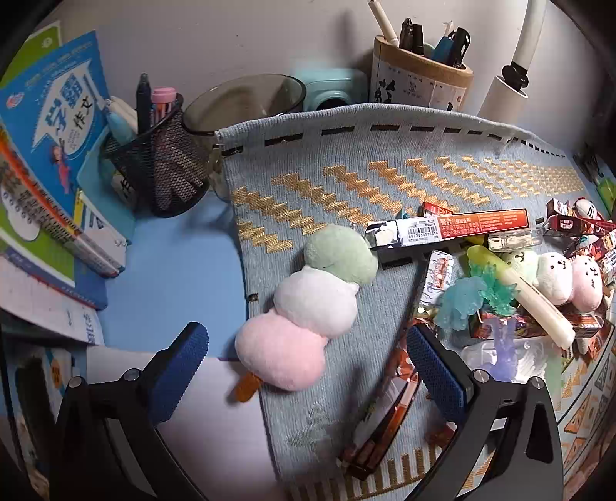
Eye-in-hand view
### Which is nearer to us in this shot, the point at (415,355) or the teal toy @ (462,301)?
The point at (415,355) is the nearer one.

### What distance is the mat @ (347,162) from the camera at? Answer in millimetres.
It's roughly 176 millimeters from the lens.

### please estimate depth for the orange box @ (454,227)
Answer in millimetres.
147 millimeters from the camera.

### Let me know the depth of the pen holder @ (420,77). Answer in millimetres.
Its depth is about 128 millimeters.

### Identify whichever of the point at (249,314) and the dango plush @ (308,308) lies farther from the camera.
Farther: the point at (249,314)

